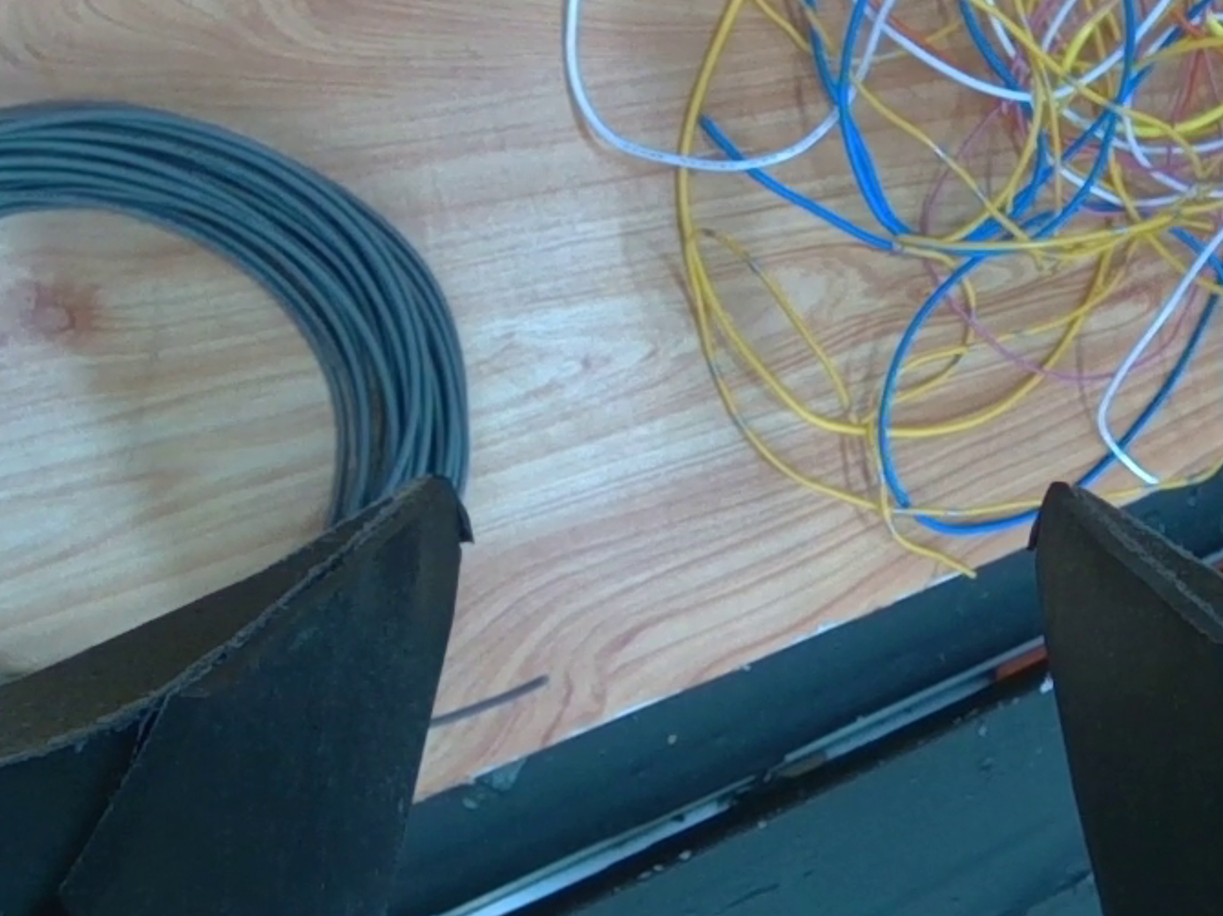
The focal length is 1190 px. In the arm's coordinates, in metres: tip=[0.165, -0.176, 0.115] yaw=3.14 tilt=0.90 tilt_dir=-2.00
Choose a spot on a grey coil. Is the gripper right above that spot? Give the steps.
Grey coil: pixel (61, 387)
Spot straight below the gripper: (505, 419)
Gap right in the image ≈ -0.080 m
Gap up in the image ≈ 0.009 m
Image right, in the arm's axes = (cos(yaw), sin(yaw)) = (cos(3.14), sin(3.14)) = (-1.000, 0.002)
Image up, in the arm's axes = (-sin(yaw), cos(yaw)) = (-0.002, -1.000)
Move = gap right × image right + gap up × image up = -0.080 × (-1.000, 0.002) + 0.009 × (-0.002, -1.000) = (0.080, -0.009) m
Goal = tip + move = (0.165, -0.176) + (0.080, -0.009) = (0.245, -0.185) m
Distance to move = √(0.080² + (-0.009)²) = 0.081 m
Lined up (within 0.02 m)? 0.081 ≥ 0.02, so no
